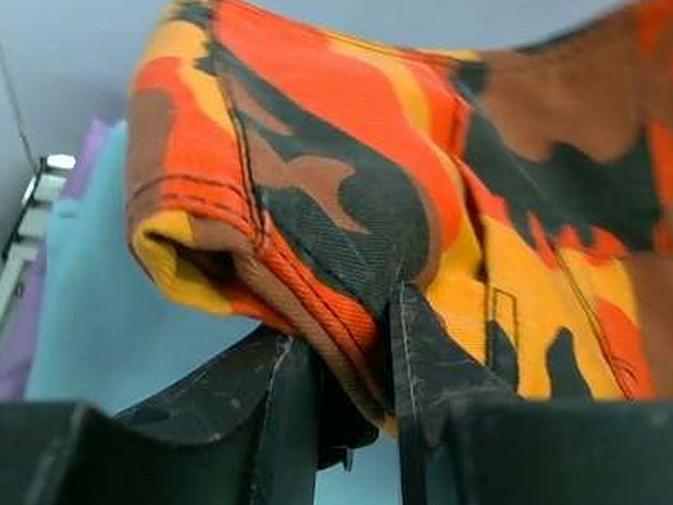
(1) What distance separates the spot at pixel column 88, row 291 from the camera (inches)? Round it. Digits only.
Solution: 14
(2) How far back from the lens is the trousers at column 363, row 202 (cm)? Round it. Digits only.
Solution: 13
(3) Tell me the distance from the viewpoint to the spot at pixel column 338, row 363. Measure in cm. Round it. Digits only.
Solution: 11
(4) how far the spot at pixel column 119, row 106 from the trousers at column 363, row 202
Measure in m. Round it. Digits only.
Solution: 0.32
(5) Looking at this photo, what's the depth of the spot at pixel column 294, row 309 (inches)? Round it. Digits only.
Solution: 4
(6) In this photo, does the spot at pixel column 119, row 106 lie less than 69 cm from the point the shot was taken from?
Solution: Yes.
